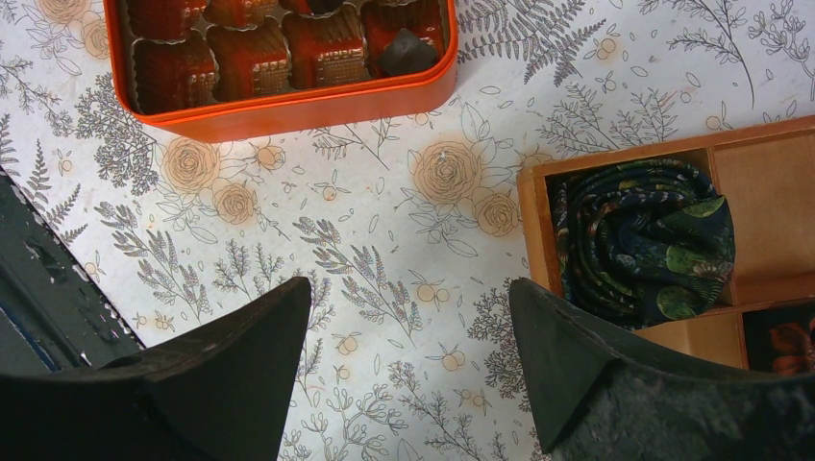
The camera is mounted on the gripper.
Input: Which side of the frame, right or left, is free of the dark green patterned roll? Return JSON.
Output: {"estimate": "left"}
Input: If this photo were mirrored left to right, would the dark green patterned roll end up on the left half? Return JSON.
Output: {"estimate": "yes"}
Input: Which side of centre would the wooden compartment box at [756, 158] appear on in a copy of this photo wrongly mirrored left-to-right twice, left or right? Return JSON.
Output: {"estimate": "right"}
